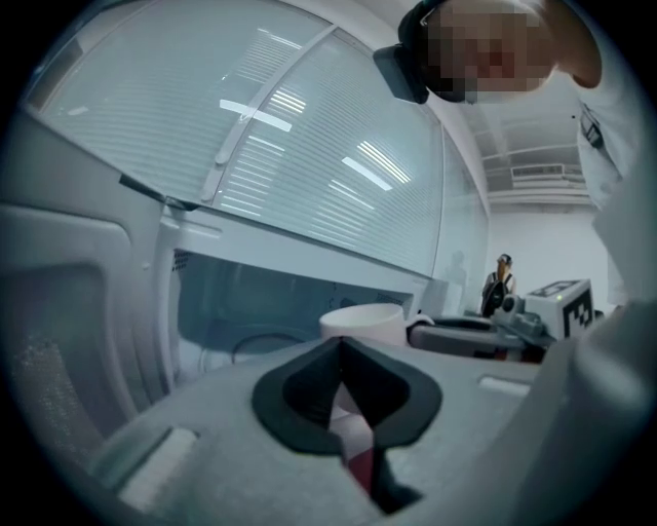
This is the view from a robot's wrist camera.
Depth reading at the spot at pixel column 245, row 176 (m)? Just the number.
0.357
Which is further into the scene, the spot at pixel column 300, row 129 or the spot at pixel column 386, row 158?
spot at pixel column 386, row 158
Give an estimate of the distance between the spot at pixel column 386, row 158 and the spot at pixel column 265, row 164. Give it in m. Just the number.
0.547
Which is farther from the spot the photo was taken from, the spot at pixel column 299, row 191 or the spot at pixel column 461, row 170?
spot at pixel column 461, row 170
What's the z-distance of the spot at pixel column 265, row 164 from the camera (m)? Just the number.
0.378
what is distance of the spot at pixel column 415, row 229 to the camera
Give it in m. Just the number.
0.766
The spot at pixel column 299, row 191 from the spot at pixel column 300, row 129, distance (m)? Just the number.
0.222
